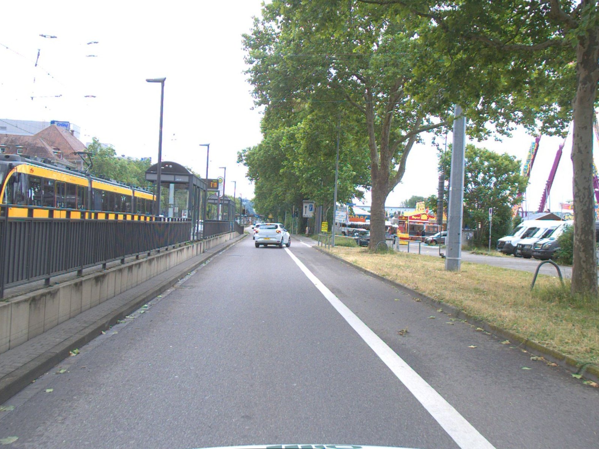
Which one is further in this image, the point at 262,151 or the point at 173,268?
the point at 262,151

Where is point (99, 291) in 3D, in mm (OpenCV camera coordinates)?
(-3182, 1009, 9522)

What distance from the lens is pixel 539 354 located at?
7.55m

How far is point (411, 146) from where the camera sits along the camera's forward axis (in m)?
34.7

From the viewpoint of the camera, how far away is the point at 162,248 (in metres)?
16.3

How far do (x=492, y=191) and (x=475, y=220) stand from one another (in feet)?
12.1

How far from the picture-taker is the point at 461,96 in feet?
54.0

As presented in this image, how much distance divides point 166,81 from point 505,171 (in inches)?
1644

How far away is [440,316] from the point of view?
34.2 ft

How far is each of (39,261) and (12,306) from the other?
1.22 meters

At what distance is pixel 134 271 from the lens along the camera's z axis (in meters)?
12.2

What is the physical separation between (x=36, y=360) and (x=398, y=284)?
10.5 metres

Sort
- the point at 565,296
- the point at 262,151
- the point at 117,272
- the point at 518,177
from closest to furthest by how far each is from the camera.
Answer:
the point at 117,272 < the point at 565,296 < the point at 518,177 < the point at 262,151

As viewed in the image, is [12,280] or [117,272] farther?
[117,272]

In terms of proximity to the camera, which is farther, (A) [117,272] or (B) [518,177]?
(B) [518,177]

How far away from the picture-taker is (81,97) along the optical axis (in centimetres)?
2129

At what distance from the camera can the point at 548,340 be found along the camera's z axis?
7.61 metres

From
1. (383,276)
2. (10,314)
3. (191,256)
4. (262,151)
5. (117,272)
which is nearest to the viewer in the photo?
(10,314)

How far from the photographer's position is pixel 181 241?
66.6 feet

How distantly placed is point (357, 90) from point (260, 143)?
1599 inches

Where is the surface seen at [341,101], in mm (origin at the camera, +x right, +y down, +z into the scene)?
(2434, -6822, 35118)

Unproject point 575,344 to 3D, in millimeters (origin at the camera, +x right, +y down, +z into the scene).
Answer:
(3318, 1372, 7381)

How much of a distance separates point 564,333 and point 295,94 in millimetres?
26134
